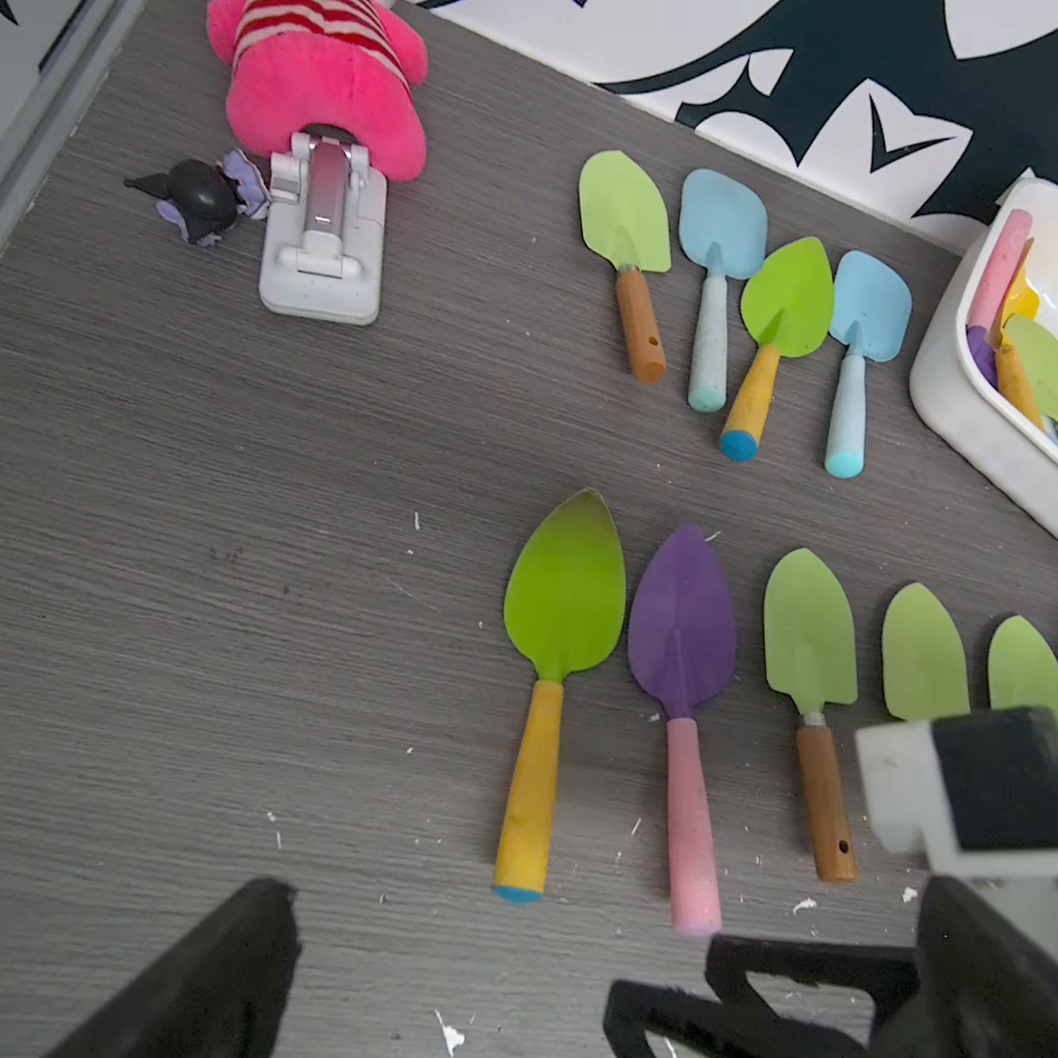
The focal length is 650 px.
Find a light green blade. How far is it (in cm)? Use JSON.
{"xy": [562, 610], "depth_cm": 37.7}
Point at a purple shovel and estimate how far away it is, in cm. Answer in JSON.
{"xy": [683, 634], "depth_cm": 39.4}
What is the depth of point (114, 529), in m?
0.327
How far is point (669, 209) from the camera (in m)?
0.503
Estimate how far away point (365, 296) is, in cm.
38.8
